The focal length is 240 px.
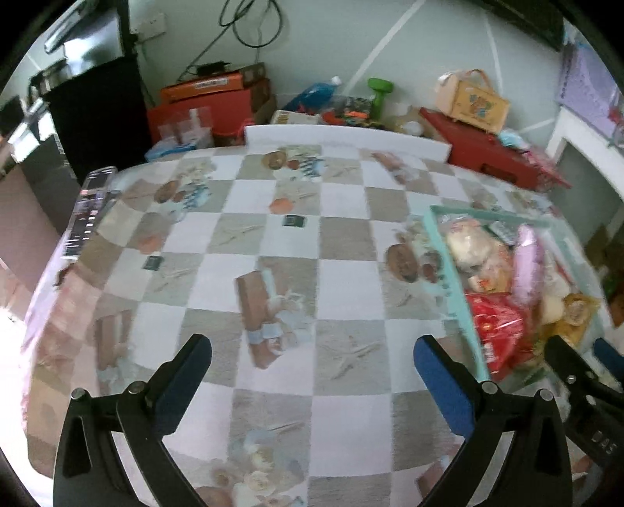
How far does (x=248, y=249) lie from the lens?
251 mm

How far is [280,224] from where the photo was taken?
0.273 meters

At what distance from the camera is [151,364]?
17.1 centimetres

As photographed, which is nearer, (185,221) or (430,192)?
(185,221)

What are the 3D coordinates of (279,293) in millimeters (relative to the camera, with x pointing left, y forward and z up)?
(29, 220, -23)

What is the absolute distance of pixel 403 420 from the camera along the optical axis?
0.152 metres

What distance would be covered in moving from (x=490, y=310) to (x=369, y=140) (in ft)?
1.184

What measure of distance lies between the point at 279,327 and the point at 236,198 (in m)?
0.188

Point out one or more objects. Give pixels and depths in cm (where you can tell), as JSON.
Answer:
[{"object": "phone", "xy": [90, 206]}, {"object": "black cabinet", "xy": [97, 116]}, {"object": "red box", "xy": [487, 152], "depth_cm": 41.2}, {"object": "white foam board", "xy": [343, 136], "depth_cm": 39.1}]

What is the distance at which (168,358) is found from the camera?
0.577 ft

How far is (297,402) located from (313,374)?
2.7 cm

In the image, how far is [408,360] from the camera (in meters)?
0.181

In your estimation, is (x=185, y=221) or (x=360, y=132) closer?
(x=185, y=221)

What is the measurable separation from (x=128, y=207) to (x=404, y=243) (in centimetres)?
37.9

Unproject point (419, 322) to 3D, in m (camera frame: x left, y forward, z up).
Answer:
(-0.100, 0.203, -0.050)

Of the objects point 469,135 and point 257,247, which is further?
point 469,135

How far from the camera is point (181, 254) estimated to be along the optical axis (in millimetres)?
244

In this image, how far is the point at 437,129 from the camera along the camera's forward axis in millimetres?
477
